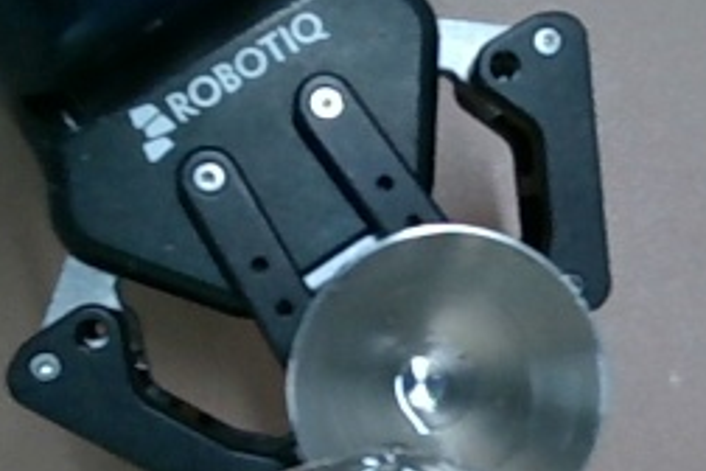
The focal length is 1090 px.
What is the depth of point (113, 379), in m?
0.188
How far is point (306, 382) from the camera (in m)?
0.157
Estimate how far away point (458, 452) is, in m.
0.166
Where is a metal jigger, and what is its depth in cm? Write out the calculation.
Position in the image: (446, 349)
Endpoints: (301, 325), (607, 385)
Span in pixels = sqrt((607 - 301)^2 + (385 - 325)^2) = 312 px
Actual span: about 4.5 cm
Distance from the camera = focal length * actual span / span in pixels = 1090 * 4.5 / 312 = 15.7 cm
